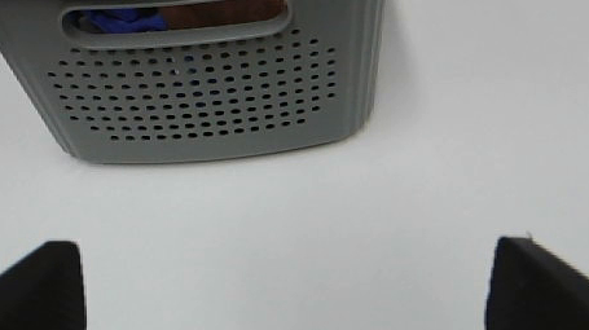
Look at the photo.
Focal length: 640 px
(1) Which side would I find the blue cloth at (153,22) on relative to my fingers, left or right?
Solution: left
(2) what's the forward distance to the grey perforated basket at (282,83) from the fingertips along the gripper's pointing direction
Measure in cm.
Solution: ~27.2 cm
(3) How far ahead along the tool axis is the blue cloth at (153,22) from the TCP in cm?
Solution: ~27.7 cm
